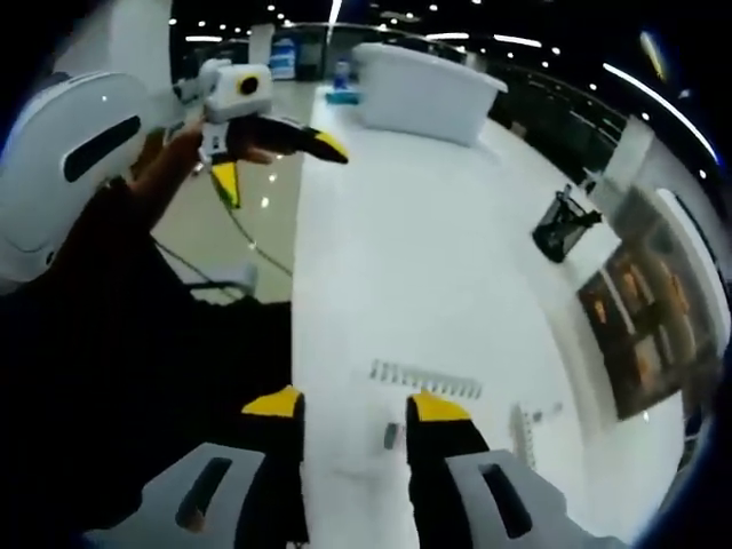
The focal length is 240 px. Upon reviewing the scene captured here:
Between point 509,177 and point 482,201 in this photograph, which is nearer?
point 482,201

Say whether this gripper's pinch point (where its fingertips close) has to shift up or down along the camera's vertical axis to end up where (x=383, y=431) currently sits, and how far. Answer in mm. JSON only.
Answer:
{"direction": "down", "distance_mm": 52}

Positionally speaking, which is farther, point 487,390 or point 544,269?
point 544,269

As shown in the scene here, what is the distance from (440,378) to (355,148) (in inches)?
18.07

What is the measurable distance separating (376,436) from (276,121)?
0.33m

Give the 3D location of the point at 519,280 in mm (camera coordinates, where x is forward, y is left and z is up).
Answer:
(275, -217, 3)

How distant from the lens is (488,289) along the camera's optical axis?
258mm

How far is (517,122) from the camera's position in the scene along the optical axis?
3.69 metres

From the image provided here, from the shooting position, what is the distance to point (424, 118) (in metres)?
0.53

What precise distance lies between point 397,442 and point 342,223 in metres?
0.24

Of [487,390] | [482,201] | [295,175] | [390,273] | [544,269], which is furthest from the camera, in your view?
[295,175]

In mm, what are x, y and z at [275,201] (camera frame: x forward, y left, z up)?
(1766, 661, 641)

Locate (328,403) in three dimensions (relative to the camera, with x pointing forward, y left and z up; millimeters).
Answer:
(169, 23, -92)

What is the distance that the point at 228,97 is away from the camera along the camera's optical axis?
0.17m

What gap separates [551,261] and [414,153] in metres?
0.36

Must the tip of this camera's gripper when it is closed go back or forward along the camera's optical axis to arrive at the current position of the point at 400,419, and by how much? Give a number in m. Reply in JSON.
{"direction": "forward", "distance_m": 0.028}

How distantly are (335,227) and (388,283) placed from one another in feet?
0.33

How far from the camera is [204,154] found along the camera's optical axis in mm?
175

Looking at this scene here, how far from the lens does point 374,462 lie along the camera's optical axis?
0.447ft

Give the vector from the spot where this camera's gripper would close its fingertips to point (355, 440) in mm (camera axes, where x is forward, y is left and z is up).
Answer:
(17, 14, -56)

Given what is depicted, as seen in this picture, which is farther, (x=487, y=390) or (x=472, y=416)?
(x=487, y=390)

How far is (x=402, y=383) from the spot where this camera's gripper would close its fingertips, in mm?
55

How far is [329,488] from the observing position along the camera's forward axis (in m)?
0.13

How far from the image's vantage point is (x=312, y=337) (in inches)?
7.90

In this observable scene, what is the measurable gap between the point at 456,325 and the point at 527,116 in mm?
6063

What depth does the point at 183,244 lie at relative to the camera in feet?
4.45

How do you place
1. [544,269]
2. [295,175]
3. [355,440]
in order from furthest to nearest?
[295,175], [544,269], [355,440]
